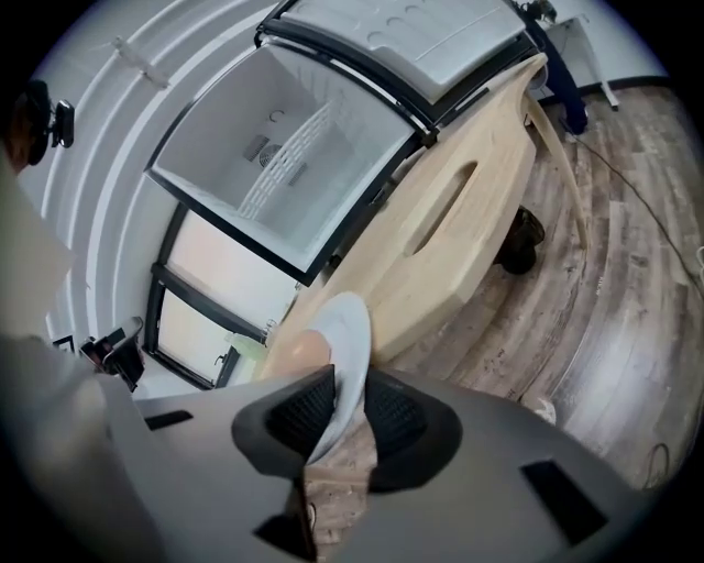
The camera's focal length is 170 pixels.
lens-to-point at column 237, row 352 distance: 1.11m.
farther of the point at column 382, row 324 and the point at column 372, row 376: The point at column 382, row 324.
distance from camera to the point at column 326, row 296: 0.27m.
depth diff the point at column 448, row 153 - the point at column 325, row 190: -0.27m.
